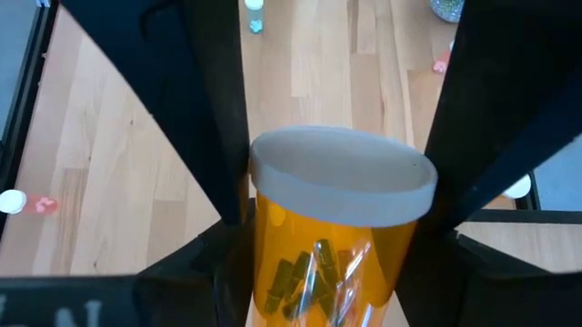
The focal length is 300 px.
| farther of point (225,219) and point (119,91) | Point (119,91). |
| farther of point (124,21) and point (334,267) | Point (334,267). |
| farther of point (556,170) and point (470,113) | Point (556,170). |
